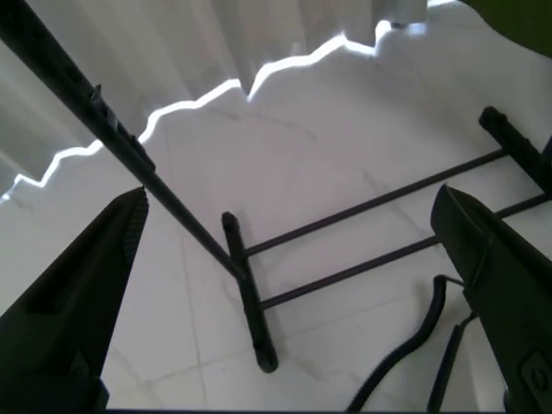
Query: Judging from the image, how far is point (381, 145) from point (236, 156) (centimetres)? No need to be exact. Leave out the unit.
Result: 41
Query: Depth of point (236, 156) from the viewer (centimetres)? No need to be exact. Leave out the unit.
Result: 111
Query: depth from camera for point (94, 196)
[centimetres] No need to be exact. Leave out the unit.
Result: 116
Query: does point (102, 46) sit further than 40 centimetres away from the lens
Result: yes
